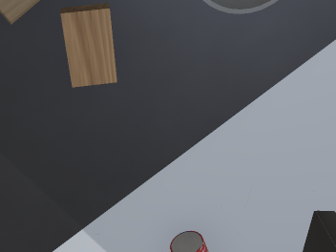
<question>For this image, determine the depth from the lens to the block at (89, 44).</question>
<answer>Somewhere near 28 cm.</answer>
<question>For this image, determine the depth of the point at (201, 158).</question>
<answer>Somewhere near 37 cm.</answer>
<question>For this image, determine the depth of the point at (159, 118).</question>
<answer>Somewhere near 34 cm.</answer>
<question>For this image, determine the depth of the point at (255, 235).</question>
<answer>Somewhere near 42 cm.</answer>
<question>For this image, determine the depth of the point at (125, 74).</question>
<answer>Somewhere near 32 cm.</answer>
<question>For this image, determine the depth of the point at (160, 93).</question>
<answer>Somewhere near 33 cm.</answer>
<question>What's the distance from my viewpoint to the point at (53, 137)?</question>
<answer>Close to 33 cm.</answer>
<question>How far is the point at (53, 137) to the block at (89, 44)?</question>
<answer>About 9 cm, straight-line.</answer>
